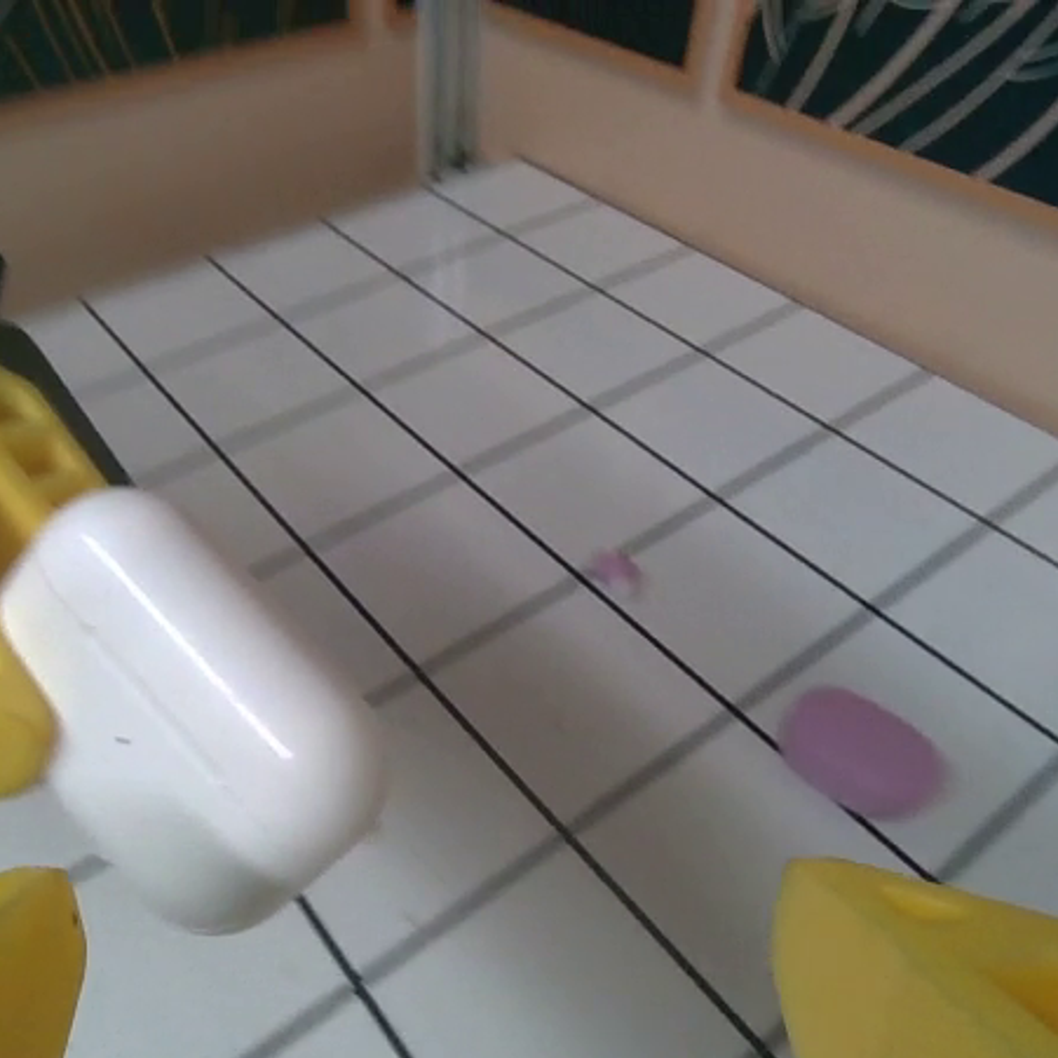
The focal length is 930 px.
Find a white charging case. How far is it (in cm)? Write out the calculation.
Location: (221, 761)
Edges: (24, 557), (323, 871)
Apparent size = sqrt((323 - 24)^2 + (871 - 557)^2) = 434 px
Real size: about 5.6 cm
Depth = focal length * real size / apparent size = 930 * 5.6 / 434 = 12.0 cm
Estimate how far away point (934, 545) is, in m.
0.477
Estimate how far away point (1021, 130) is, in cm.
49.0
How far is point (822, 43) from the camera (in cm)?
55.6
